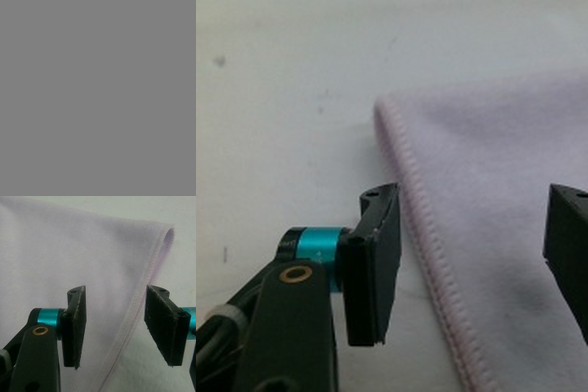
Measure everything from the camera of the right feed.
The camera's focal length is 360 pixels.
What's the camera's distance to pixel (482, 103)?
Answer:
14.7 centimetres
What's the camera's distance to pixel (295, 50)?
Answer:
18.4 centimetres
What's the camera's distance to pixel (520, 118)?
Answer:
14.9 centimetres
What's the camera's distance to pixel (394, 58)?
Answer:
18.2 centimetres
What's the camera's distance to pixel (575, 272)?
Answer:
7.8 centimetres
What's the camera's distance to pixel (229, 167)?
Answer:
14.2 centimetres
